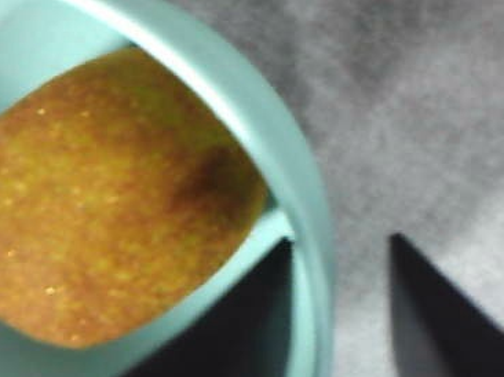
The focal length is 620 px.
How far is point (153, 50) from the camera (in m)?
0.09
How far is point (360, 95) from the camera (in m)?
0.15
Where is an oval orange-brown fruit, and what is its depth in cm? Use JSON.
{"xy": [92, 197], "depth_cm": 11.4}
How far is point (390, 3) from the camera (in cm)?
13.8
